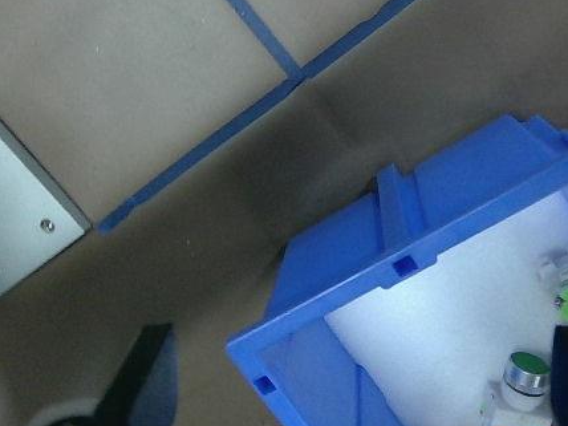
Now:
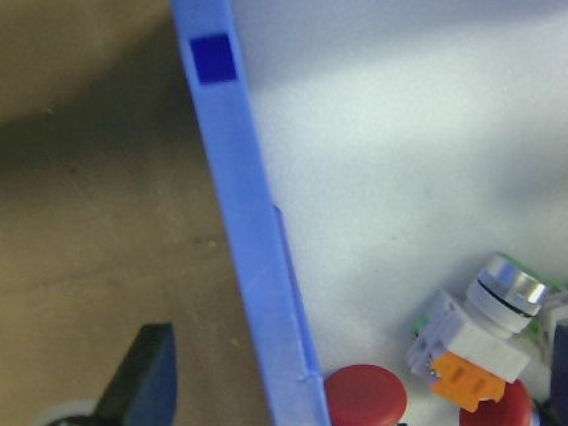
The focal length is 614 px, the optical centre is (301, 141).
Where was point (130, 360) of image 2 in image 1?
on the gripper
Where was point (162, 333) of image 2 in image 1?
on the gripper
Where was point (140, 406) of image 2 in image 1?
on the gripper
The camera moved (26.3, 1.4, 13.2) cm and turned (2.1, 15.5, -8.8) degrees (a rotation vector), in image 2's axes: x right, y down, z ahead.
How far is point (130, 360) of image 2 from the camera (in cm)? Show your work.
Same point in image 1: it moves with the camera, so can't triangulate
Depth: about 12.4 cm
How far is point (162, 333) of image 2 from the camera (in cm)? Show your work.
Same point in image 1: it moves with the camera, so can't triangulate
Depth: about 13.4 cm
